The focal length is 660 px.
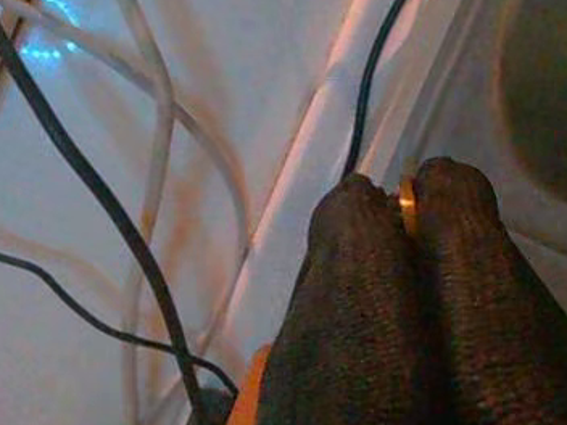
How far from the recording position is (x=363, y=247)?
7.5 cm

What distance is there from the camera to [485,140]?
0.844 feet

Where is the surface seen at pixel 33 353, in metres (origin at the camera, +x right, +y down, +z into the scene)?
(-0.136, 0.077, 0.376)

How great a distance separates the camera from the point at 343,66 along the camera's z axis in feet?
1.230

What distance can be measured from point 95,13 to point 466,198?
306mm

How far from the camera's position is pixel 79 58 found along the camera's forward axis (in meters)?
0.346

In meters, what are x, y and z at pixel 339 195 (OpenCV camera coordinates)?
(0.008, -0.002, 0.090)

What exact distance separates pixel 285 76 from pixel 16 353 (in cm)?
21.3

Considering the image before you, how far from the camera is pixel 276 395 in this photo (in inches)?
2.50

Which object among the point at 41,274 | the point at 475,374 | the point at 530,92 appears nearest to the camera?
the point at 475,374

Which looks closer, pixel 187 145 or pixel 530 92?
pixel 530 92

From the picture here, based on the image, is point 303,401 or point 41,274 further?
point 41,274

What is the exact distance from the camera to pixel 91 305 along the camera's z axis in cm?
37.5

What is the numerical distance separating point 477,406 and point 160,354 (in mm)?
350

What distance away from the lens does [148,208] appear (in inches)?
12.95

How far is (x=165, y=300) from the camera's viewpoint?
1.042ft

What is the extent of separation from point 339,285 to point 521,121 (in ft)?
0.701

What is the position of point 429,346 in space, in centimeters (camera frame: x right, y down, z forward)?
(1.4, 1.3, 6.4)

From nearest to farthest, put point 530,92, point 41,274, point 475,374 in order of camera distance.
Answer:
point 475,374 < point 530,92 < point 41,274

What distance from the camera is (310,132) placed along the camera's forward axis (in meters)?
0.380

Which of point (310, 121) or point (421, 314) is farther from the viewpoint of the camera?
point (310, 121)

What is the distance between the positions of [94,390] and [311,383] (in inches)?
14.01

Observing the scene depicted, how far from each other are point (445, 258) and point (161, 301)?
0.854 feet
